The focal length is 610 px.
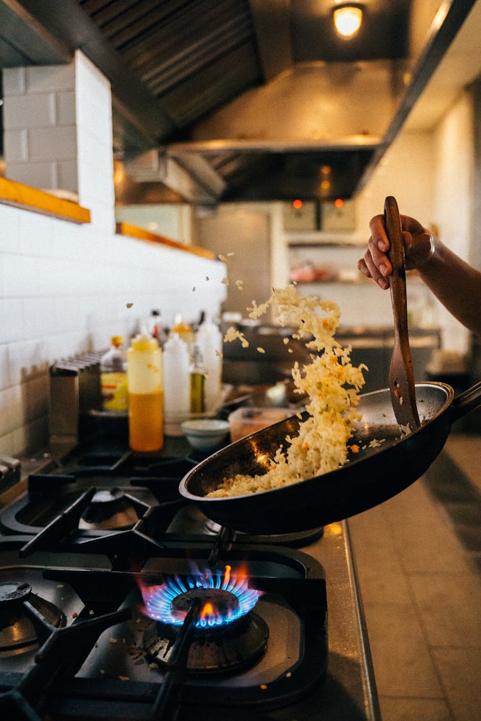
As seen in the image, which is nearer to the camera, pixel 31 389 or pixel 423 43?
pixel 31 389

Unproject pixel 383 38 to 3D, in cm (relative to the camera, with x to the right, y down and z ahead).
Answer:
(77, -174, 329)

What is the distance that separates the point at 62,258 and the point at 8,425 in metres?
0.62

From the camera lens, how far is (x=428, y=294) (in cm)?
708

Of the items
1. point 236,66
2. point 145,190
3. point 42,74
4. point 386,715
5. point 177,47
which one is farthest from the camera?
point 145,190

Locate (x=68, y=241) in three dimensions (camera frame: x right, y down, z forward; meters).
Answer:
(-0.56, -0.38, 1.98)

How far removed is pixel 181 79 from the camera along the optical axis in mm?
2928

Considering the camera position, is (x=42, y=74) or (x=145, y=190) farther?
(x=145, y=190)

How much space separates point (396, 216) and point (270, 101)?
116 inches

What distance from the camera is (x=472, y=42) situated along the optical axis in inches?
183

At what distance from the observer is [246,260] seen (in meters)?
6.45

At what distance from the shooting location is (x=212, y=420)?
172 cm

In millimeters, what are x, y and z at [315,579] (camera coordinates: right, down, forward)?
(96, 281, 783)

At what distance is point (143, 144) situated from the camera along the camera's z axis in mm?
3250

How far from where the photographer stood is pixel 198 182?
15.5 ft

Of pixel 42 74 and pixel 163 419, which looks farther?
pixel 42 74

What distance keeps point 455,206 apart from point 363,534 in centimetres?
441

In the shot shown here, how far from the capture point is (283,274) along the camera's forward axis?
7594mm

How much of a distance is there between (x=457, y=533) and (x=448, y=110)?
4991 mm

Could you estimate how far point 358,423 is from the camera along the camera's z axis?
1087 millimetres

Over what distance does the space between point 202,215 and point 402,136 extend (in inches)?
113

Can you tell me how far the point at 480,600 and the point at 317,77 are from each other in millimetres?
2898

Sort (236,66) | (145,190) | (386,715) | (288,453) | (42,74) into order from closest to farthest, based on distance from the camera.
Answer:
(288,453) → (386,715) → (42,74) → (236,66) → (145,190)
